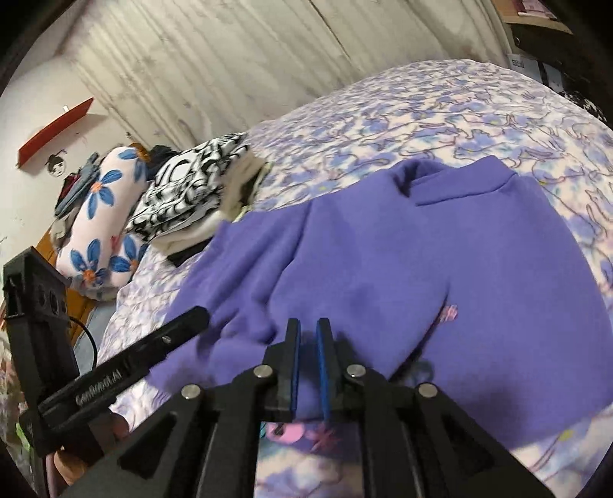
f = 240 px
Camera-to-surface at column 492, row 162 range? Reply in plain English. It's roughly 7.1 inches from the lens.
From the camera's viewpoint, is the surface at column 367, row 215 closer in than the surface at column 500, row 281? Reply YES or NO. NO
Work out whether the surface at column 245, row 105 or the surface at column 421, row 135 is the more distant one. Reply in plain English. The surface at column 245, row 105 is further.
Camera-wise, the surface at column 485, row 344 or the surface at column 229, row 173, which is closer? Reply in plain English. The surface at column 485, row 344 is in front.
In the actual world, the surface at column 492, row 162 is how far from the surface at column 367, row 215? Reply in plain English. Roughly 6.6 inches in a straight line.
